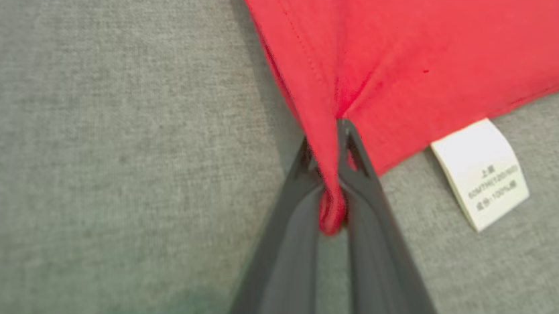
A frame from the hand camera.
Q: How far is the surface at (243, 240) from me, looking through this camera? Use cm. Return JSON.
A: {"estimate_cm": 9.2}
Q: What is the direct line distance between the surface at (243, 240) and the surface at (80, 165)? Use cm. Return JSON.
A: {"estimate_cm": 4.8}
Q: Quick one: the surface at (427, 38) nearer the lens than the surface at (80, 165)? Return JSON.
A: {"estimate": false}
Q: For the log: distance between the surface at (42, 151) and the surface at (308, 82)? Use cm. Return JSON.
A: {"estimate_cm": 7.4}
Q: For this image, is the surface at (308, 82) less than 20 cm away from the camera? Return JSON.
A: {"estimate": true}
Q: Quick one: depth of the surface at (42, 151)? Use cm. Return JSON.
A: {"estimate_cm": 9.3}
